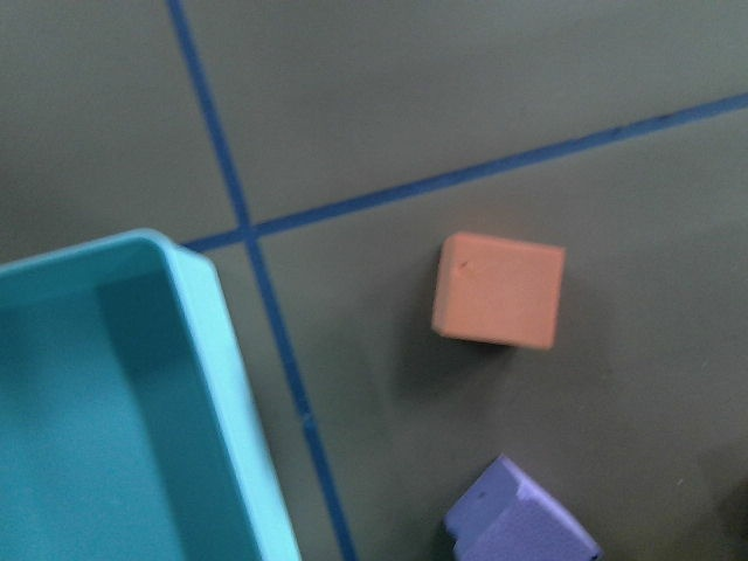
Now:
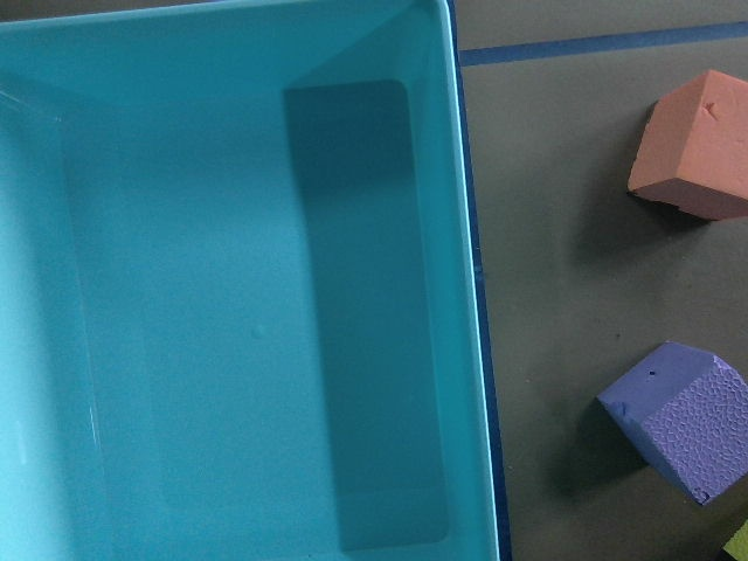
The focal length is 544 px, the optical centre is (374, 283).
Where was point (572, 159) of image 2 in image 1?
[379, 303]
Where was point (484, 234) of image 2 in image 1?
[311, 384]
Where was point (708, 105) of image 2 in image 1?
[462, 265]
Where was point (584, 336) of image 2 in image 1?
[421, 462]
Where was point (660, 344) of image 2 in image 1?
[494, 458]
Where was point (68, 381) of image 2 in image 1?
out of view
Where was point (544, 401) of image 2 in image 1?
[394, 528]
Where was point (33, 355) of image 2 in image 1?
out of view
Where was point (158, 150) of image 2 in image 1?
out of view
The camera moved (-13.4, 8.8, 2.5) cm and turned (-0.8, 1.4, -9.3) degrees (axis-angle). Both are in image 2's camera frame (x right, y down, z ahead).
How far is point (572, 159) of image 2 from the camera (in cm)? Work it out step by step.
Match in image 1: (379, 303)
Lens distortion: small
With the camera's turn undone = (379, 303) rotated by (0.8, -1.4, 9.3) degrees = (363, 295)
Disparity in x = 363 - 572 = -209 px
Pixels from centre = 363 - 374 = -11 px
Depth = (focal length * move right - pixels from centre * move ahead) / disparity = (544 * (-13.4) - (-11) * 2.5) / (-209) = (-7289.6 - (-27.5)) / (-209) = -7262.1 / (-209) = 34.7 cm
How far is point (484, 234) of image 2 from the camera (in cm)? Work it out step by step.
Match in image 1: (311, 384)
Lens distortion: small
With the camera's turn undone = (311, 384) rotated by (0.8, -1.4, 9.3) degrees = (283, 364)
Disparity in x = 283 - 484 = -201 px
Pixels from centre = 283 - 374 = -91 px
Depth = (focal length * move right - pixels from centre * move ahead) / disparity = (544 * (-13.4) - (-91) * 2.5) / (-201) = (-7289.6 - (-227.5)) / (-201) = -7062.1 / (-201) = 35.1 cm
